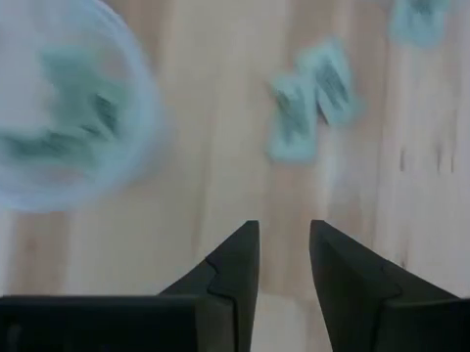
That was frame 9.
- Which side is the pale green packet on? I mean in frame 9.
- right
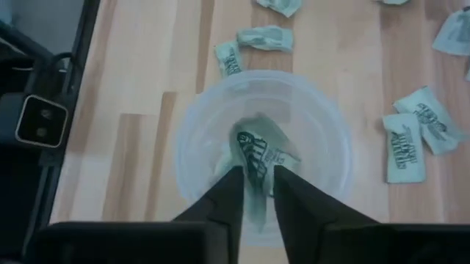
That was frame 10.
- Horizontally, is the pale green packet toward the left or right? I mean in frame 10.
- right
